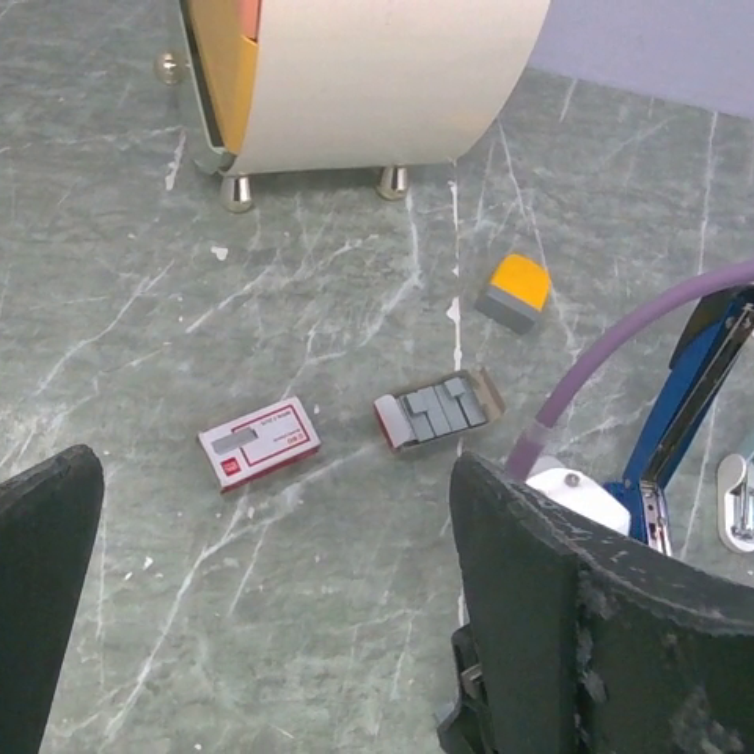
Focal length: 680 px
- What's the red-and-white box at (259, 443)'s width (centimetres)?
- approx. 3.6 cm
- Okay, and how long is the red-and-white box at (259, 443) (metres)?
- approx. 0.068 m
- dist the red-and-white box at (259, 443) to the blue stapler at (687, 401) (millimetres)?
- approx. 265 mm
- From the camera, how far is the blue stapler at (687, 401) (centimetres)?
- approx. 41.5 cm
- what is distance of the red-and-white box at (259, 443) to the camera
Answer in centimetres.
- approx. 42.0 cm
